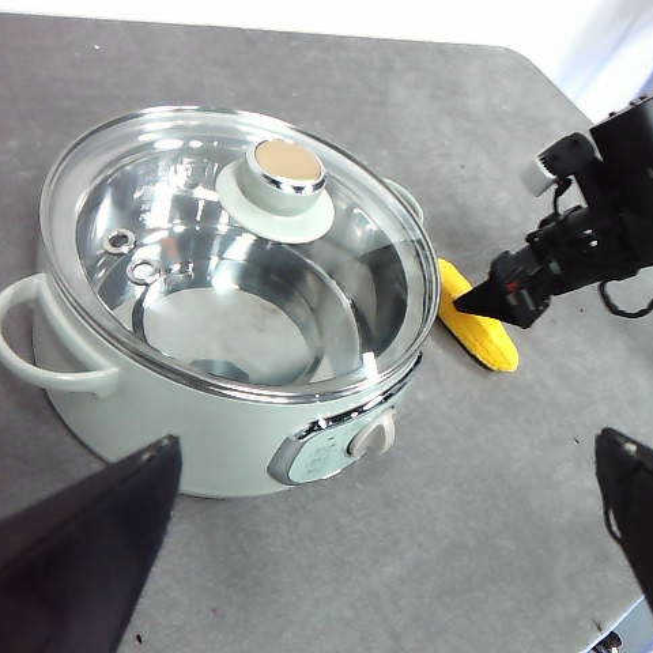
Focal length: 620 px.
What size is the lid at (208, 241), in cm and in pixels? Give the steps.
True size ≈ 23.4 cm
Opposite edges: (53, 169), (422, 341)
Apparent size = sqrt((422 - 53)^2 + (341 - 169)^2) = 407 px
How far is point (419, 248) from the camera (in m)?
0.45
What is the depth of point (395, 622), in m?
0.40
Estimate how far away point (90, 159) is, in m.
0.37
